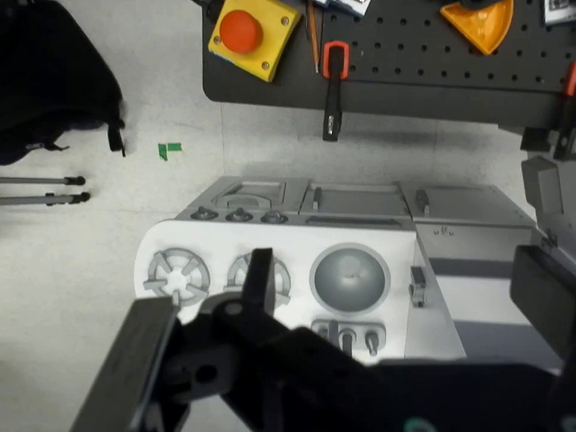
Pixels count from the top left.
**camera distance: point (301, 169) less than point (406, 234)?**
no

**Distance of point (191, 70) from the lens? Report lengths in centimetres. Reply in plain English.**
Maybe 127 cm.

**Which object lies further away from the lens, point (210, 205) or point (393, 182)? Reply in plain English.**
It would be point (393, 182).

**Which is the closer of the two, point (110, 216) or point (370, 348)? Reply in plain English.**
Should be point (370, 348).

**Judging from the image, how far is point (210, 205) from point (110, 216)? Report lengths in centimetres. Reply in plain English.**
The distance is about 57 cm.

**What is the direct line distance between point (301, 169) and point (191, 70)? Report lengths in centimetres. Reply in plain English.**
Approximately 42 cm.

